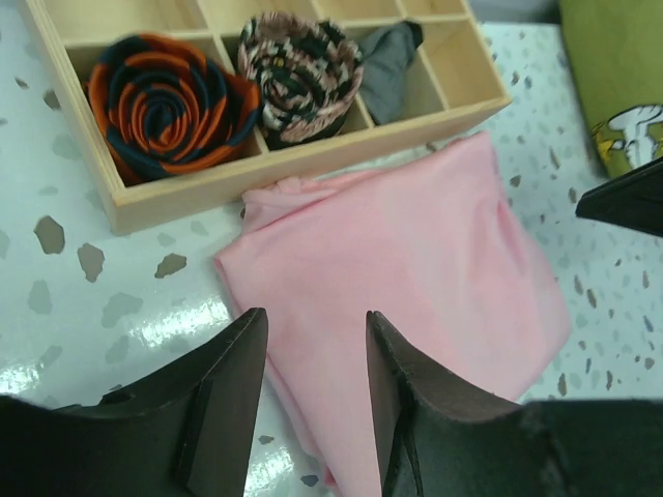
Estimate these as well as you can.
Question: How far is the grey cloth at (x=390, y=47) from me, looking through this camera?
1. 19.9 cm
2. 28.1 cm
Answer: 2.

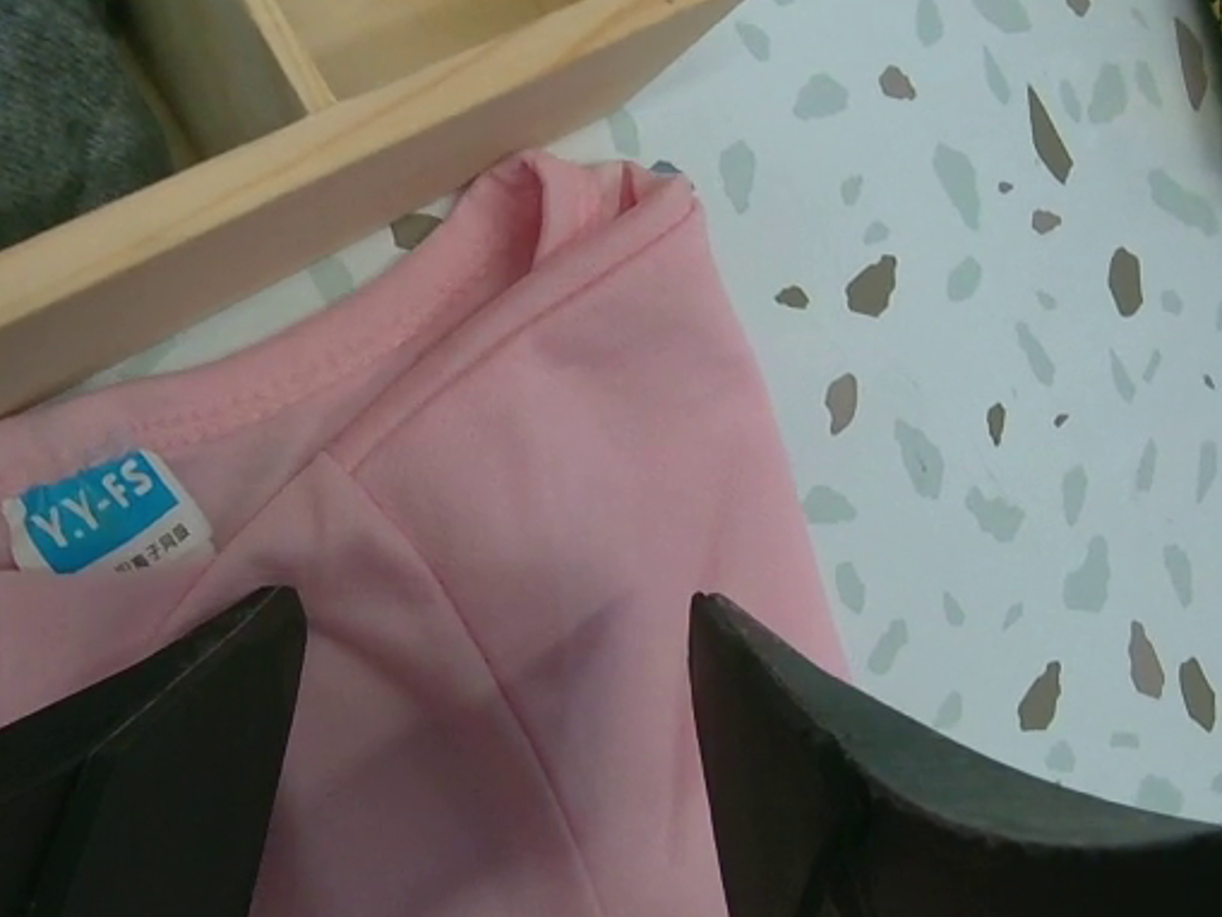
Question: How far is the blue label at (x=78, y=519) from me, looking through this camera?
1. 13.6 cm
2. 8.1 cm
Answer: 1.

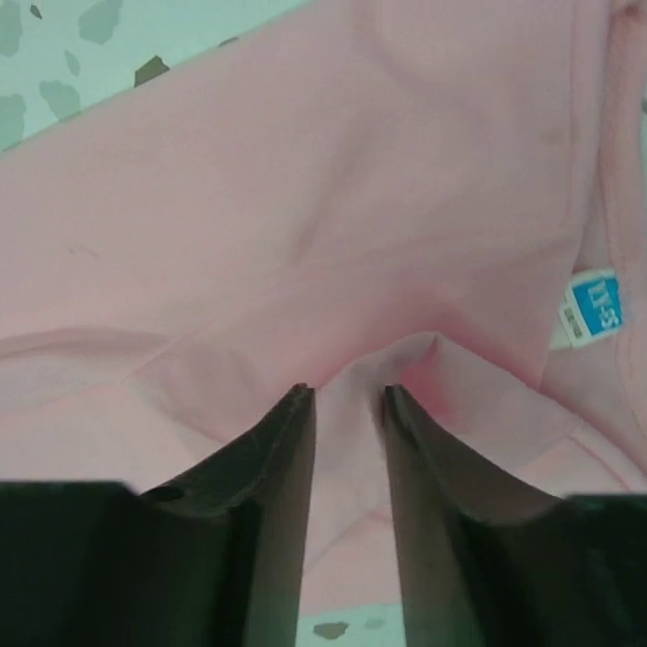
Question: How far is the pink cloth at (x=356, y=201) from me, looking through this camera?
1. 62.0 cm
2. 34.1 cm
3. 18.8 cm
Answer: 3.

